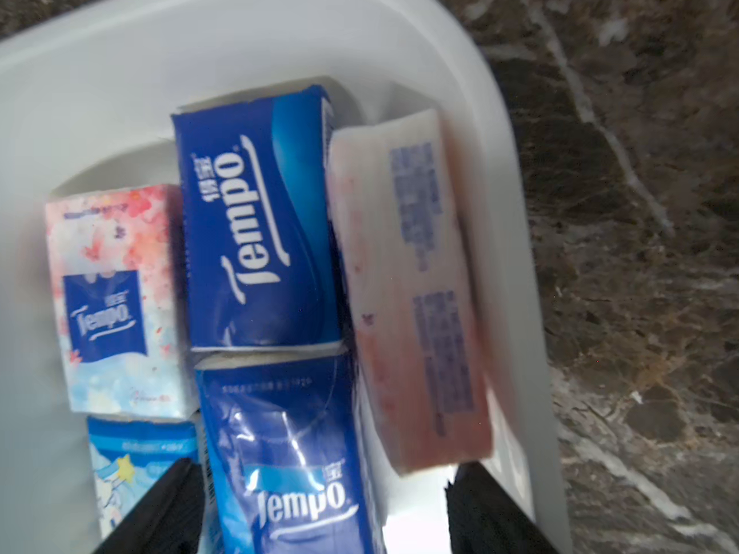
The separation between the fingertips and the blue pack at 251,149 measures 8 centimetres.
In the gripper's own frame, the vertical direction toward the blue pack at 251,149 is up.
